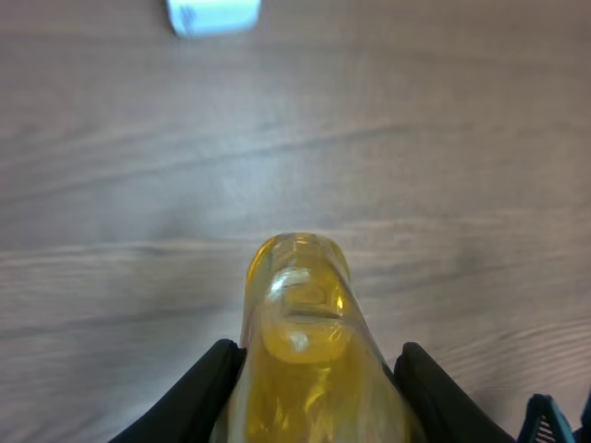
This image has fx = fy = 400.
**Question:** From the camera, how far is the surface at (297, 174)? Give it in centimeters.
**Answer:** Approximately 46.1 cm.

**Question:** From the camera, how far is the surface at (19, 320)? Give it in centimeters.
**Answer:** Approximately 38.8 cm.

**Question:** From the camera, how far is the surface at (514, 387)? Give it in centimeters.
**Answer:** Approximately 52.9 cm.

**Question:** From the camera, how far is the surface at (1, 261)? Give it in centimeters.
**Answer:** Approximately 38.6 cm.

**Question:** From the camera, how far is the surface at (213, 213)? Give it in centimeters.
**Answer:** Approximately 43.6 cm.

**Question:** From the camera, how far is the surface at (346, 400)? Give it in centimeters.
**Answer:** Approximately 8.8 cm.

